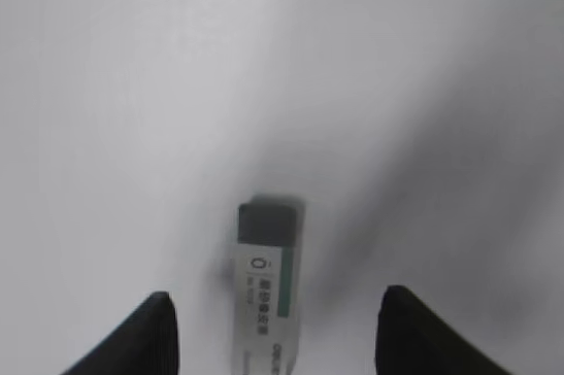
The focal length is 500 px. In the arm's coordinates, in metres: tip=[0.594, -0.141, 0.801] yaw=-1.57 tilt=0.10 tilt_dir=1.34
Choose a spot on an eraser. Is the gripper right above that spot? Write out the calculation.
Eraser: at (264, 304)
Where the gripper would land: (282, 298)
Error right in the picture ~ -0.005 m
Error up in the picture ~ -0.002 m
Picture right, in the arm's axes = (cos(yaw), sin(yaw)) = (cos(-1.57), sin(-1.57)) = (0.001, -1.000)
Picture up, in the arm's axes = (-sin(yaw), cos(yaw)) = (1.000, 0.001)
Move = error right * picture right + error up * picture up = -0.005 * (0.001, -1.000) + (-0.002) * (1.000, 0.001) = (-0.002, 0.005) m
Target = tip + move = (0.594, -0.141) + (-0.002, 0.005) = (0.592, -0.136) m
Distance to move = sqrt((-0.002)**2 + 0.005**2) = 0.005 m
Lined up (within 0.02 m)? 0.005 < 0.02, so yes
